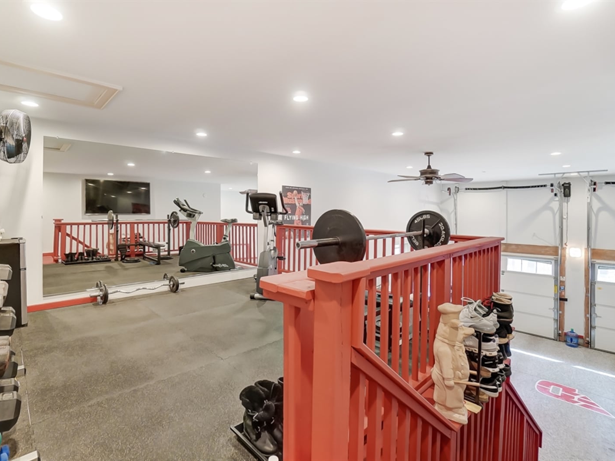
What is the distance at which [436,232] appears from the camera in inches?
118

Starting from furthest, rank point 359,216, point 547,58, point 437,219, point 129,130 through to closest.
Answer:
point 359,216 → point 129,130 → point 437,219 → point 547,58

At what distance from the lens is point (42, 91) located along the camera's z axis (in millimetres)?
2683

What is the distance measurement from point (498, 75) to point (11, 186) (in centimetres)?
515

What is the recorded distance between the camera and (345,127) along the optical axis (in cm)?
405

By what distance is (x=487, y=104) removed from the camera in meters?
3.25

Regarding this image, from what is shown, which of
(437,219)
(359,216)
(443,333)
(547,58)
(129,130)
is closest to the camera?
(443,333)

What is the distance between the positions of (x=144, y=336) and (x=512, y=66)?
406 centimetres

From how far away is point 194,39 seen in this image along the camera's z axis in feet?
6.41

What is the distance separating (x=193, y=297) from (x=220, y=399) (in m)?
2.59

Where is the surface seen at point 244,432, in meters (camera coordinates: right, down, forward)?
(-0.37, 1.15, 1.67)

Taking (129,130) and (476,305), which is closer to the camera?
(476,305)

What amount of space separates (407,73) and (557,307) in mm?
10043

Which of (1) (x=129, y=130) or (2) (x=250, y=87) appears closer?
(2) (x=250, y=87)

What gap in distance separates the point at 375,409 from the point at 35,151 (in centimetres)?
453

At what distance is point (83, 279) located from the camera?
4.42 metres

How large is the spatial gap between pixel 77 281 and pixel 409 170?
304 inches

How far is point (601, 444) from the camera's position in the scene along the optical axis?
502cm

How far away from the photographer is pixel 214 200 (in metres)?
5.93

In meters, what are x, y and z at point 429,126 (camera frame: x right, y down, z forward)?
(1.63, -1.40, 4.06)

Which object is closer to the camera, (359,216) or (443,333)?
(443,333)

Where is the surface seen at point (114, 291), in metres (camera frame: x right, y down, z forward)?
(-2.76, 0.87, 4.06)

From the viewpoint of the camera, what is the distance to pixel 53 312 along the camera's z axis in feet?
11.3
